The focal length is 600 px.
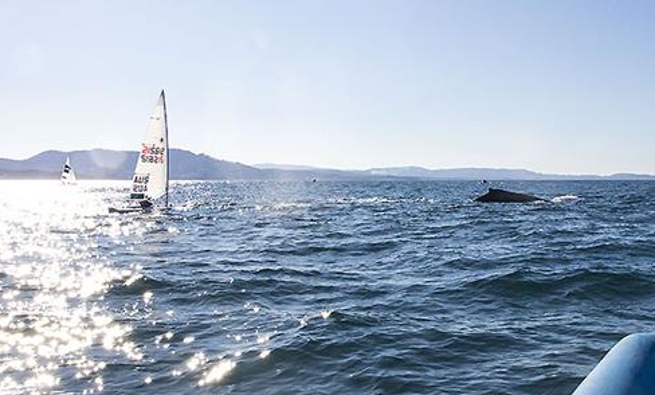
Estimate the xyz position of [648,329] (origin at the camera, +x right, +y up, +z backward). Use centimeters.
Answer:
(558, -230, -1002)

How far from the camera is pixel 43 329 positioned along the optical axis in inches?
462

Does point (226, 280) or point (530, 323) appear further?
point (226, 280)

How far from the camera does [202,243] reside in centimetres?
2653

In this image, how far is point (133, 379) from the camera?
8796mm

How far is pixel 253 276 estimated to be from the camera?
1735cm

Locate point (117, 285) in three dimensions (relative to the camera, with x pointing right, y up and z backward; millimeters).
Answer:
(-5408, -2266, -16244)

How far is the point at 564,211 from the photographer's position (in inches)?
1675

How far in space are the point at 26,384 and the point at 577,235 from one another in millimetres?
22579

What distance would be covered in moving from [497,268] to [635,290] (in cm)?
428

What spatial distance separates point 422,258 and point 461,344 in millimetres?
10323

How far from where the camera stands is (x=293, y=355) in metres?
9.61

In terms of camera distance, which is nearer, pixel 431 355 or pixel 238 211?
pixel 431 355

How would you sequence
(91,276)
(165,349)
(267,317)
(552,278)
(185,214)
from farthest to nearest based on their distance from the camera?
1. (185,214)
2. (91,276)
3. (552,278)
4. (267,317)
5. (165,349)

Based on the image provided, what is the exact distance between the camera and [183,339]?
35.5 feet

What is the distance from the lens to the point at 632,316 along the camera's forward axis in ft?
36.7

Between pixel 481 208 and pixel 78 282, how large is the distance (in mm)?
35946

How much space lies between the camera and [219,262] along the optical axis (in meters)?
20.4

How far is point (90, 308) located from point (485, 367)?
350 inches

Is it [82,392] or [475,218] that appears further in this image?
[475,218]

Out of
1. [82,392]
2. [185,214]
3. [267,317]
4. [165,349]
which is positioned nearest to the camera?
[82,392]

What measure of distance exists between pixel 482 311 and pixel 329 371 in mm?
4556

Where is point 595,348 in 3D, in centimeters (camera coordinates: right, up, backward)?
(425, -240, -924)
